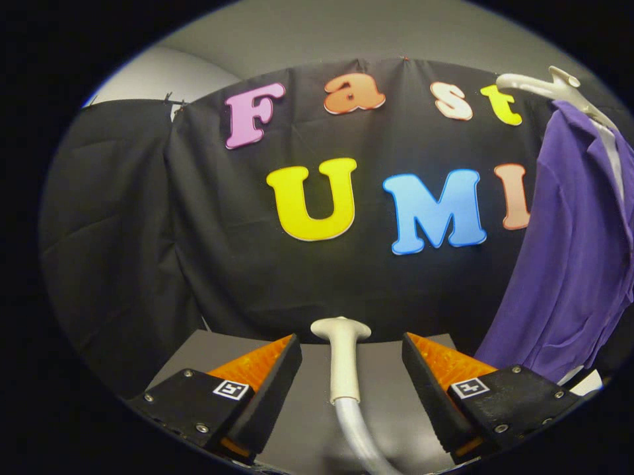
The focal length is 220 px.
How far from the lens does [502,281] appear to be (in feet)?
2.05

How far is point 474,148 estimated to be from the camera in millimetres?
577

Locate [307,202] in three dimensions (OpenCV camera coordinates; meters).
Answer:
(-0.036, -0.145, 0.768)

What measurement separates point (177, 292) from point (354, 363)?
763mm

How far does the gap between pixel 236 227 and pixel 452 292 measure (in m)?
0.87

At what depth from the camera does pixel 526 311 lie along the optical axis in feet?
0.54

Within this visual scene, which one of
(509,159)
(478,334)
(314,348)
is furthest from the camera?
(478,334)

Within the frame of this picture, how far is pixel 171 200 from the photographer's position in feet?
2.38

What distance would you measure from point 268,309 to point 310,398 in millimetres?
631

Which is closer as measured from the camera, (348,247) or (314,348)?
(314,348)

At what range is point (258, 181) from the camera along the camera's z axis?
0.77 metres

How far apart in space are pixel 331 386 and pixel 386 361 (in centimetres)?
9.3

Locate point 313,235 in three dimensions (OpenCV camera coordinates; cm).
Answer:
(-1.4, -1.0, 77.8)

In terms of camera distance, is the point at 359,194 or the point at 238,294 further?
the point at 238,294

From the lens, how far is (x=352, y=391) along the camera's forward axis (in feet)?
0.68

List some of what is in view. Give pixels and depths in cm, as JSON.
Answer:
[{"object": "steamer", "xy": [343, 359], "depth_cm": 26.7}]

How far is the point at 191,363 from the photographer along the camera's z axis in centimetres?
29.3

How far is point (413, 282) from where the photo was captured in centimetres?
71.8
